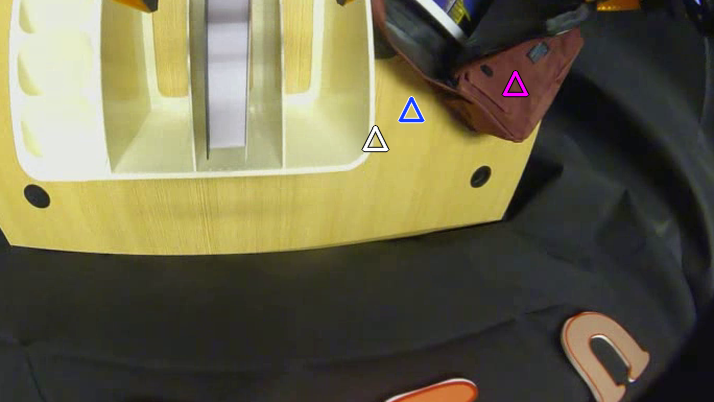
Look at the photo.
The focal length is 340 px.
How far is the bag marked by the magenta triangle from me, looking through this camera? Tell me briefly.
Looks like 0.450 m.
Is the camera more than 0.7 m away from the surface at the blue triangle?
No.
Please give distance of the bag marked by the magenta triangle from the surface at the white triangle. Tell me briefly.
roughly 0.250 m
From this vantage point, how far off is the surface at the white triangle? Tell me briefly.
Looks like 0.529 m.
